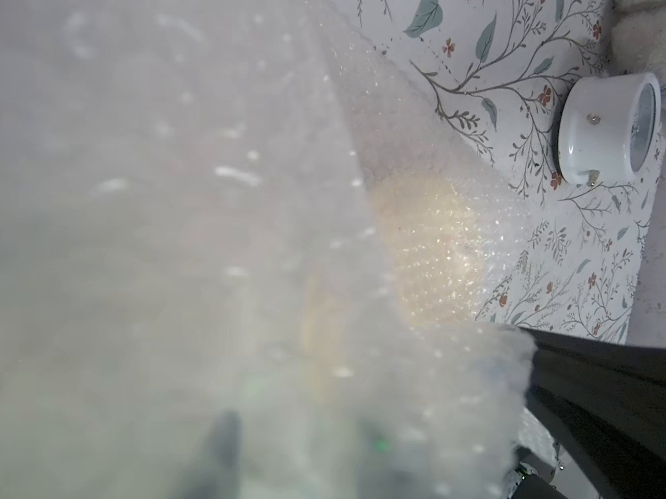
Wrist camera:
Which has the lower depth value, the spot at pixel [239, 454] or the white alarm clock near [609, 131]?
(A) the spot at pixel [239, 454] (B) the white alarm clock near [609, 131]
Answer: A
Distance of the spot at pixel [574, 311] from the lens?
(A) 35.1 inches (B) 7.6 inches (C) 3.5 inches (D) 16.3 inches
Answer: D
Depth to the spot at pixel [645, 137], please.
(A) 12.4 inches (B) 8.3 inches
Answer: A
Tell me the distance from the viewpoint to the spot at pixel [319, 7].
(A) 11.4 inches (B) 2.0 inches (C) 3.6 inches (D) 6.4 inches
Answer: D
